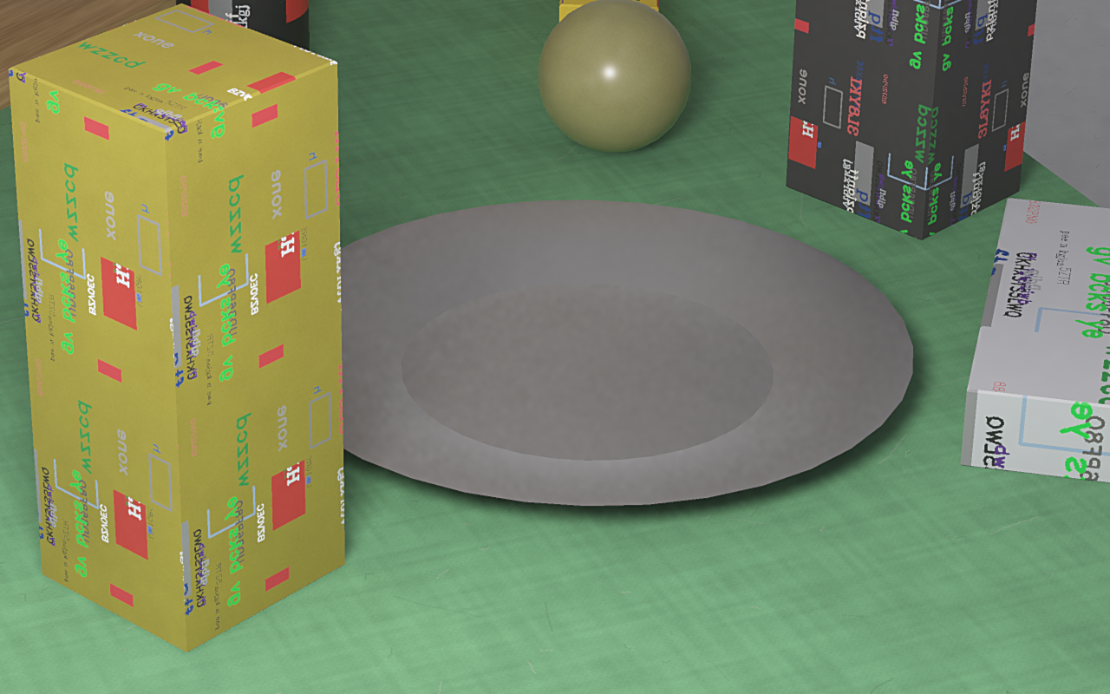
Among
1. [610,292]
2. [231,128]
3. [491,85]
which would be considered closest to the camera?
[231,128]

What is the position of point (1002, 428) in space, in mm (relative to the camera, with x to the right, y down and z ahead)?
(162, 29, 1169)

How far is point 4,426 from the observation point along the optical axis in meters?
1.194

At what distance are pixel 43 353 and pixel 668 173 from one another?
411 millimetres

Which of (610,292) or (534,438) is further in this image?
(610,292)

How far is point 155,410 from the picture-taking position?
1.027 m

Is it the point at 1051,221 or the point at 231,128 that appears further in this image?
the point at 1051,221

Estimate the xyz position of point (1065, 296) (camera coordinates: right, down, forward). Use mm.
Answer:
(194, -19, 1232)

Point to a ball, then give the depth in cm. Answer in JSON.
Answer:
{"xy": [614, 75], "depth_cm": 137.4}

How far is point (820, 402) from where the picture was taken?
3.929 ft

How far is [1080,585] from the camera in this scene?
1.110 meters

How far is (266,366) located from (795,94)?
1.282 feet

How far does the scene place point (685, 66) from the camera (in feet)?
4.574

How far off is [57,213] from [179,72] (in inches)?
2.37

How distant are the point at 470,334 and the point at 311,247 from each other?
0.218 metres

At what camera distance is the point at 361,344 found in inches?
48.64

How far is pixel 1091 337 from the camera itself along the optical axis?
1.202 m

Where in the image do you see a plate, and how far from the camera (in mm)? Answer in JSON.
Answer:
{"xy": [608, 353], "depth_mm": 1244}

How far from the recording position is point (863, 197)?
4.457 feet
